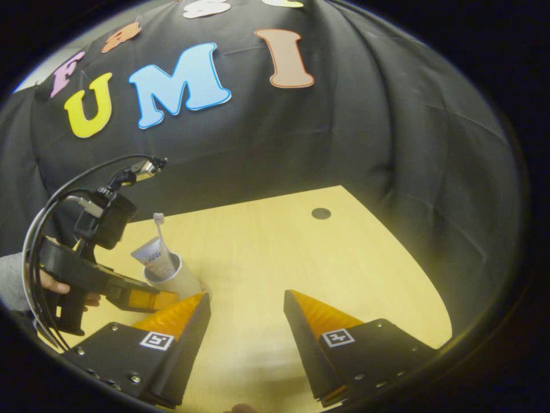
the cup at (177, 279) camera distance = 24 cm
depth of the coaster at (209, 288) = 32 cm
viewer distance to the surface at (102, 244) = 15 cm
